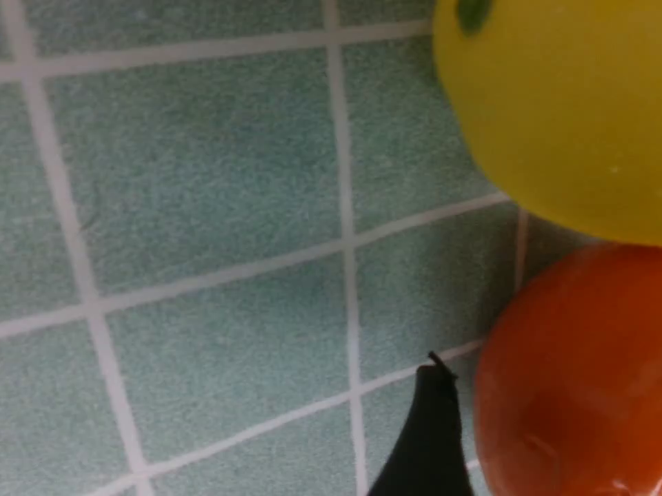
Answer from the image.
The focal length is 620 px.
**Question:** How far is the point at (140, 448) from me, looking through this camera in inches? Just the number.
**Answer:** 4.9

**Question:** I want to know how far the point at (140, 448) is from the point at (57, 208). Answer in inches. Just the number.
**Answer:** 2.0

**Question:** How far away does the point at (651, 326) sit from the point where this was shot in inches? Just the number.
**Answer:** 4.3

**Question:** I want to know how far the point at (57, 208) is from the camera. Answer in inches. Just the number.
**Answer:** 4.1

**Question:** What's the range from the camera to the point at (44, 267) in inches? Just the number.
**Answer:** 4.2

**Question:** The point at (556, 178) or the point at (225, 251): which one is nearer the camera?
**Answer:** point at (556, 178)

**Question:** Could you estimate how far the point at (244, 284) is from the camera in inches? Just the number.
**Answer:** 4.8

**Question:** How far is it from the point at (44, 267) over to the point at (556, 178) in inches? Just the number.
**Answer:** 3.3

